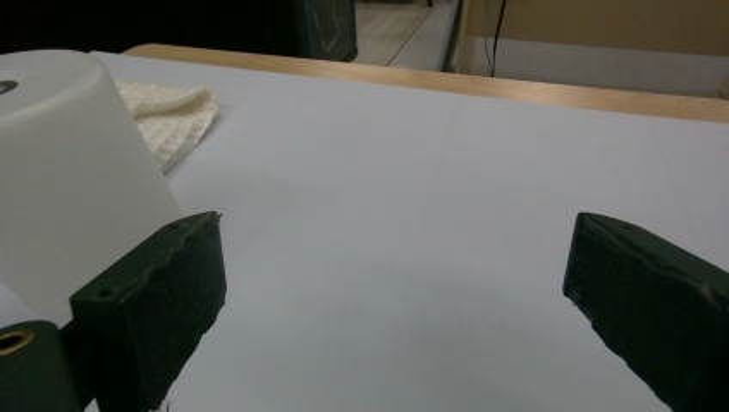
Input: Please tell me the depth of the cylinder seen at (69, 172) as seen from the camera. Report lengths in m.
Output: About 0.141 m
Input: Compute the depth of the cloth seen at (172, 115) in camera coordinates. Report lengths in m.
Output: About 0.338 m
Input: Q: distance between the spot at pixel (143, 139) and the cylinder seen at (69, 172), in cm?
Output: About 4.1 cm
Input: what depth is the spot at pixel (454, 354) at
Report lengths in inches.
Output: About 7.1 in
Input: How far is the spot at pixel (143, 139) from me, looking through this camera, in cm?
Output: About 17.7 cm
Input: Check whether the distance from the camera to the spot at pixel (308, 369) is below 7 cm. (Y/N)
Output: N
